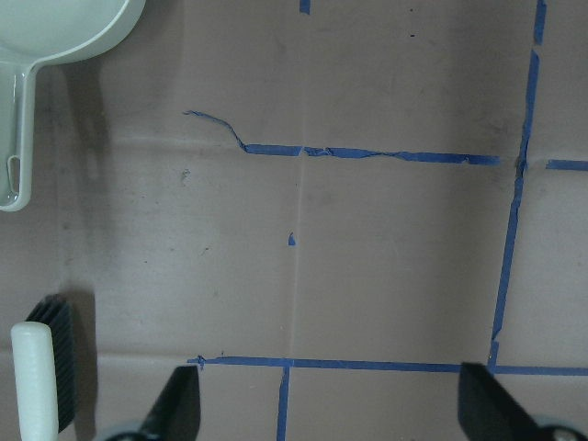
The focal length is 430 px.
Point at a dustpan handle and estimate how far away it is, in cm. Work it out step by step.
Location: (16, 78)
Endpoints: (17, 64), (17, 209)
Apparent span = 209 − 64 = 145 px
Physical span ≈ 12.5 cm
Distance = focal length × physical span ÷ apparent span = 430 × 12.5 ÷ 145 = 37.1 cm
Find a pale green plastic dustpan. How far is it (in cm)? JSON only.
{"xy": [43, 32], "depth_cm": 41.9}
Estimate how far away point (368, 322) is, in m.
0.481
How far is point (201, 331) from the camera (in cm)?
48.0
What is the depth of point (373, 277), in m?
0.472
